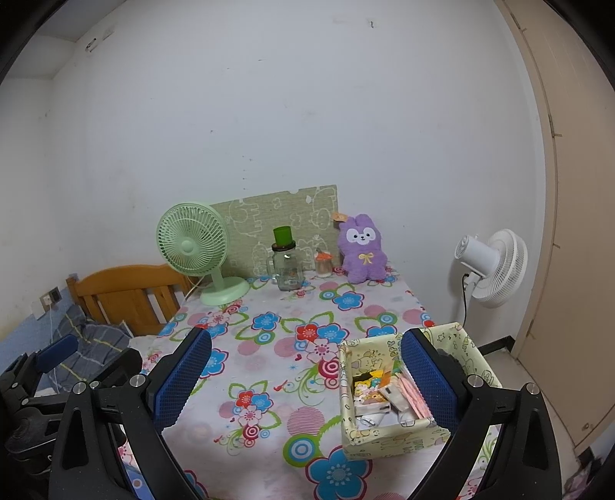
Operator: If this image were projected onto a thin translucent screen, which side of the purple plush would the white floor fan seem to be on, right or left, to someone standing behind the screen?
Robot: Left
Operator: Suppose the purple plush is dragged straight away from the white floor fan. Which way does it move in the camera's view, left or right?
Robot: Left
